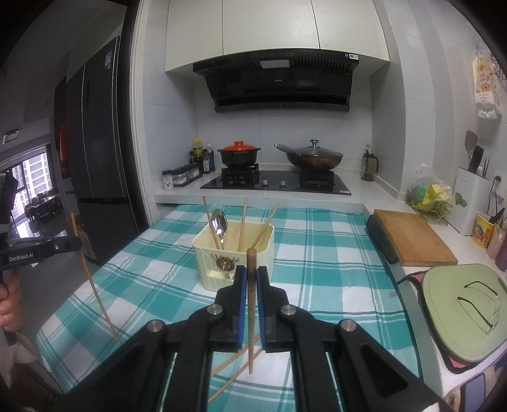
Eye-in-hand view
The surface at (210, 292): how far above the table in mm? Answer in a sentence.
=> The surface at (210, 292) is 0 mm above the table.
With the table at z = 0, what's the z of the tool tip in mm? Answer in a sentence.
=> The fingertips are 246 mm off the table.
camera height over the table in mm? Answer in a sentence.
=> The lens's height over the table is 336 mm.
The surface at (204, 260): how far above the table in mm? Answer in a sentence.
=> The surface at (204, 260) is 92 mm above the table.
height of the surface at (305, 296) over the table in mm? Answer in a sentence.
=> Relative to the table, the height of the surface at (305, 296) is 0 mm.
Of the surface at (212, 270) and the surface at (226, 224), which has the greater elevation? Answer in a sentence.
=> The one that's higher is the surface at (226, 224).
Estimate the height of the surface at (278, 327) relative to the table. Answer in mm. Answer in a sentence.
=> Relative to the table, the height of the surface at (278, 327) is 270 mm.
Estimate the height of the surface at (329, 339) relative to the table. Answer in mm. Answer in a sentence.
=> Relative to the table, the height of the surface at (329, 339) is 271 mm.
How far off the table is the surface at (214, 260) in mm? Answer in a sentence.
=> Measured up from the table, the surface at (214, 260) is at 97 mm.
